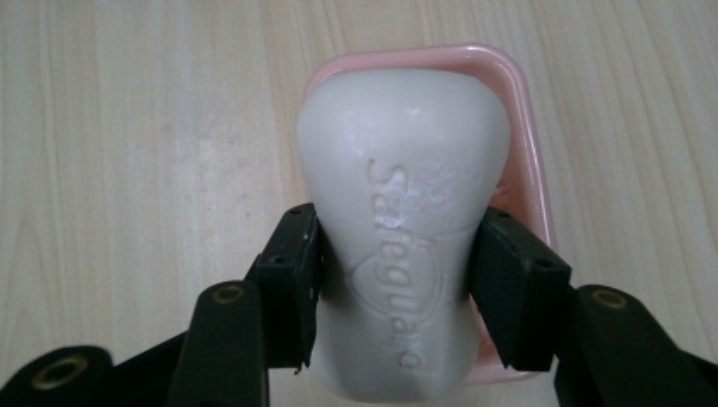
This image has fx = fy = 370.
Query: What's the camera depth reading for the spot at pixel 319,387? No need to be exact. Say it as you would aloud.
Result: six inches
Query: How far off is the spot at pixel 661,189 from whoever took this picture? No need to be exact. Say it as you would aloud.
Result: six inches
Query: How much farther away does the spot at pixel 551,136 sit than the spot at pixel 322,177? No need to be exact. Say it as you would aloud.
Result: four inches
Query: Let me know the depth of the spot at pixel 141,348. No need to be exact. Say it as you would aloud.
Result: six inches
Query: Roughly how far is the spot at pixel 661,189 from the spot at pixel 551,136 in the actual scene? No need to be exact. Say it as you would aloud.
Result: two inches
Query: Find the real distance, not the image one, between the spot at pixel 613,202 and the spot at pixel 319,387. No need to be exact. Say it as you would aloud.
Result: six inches
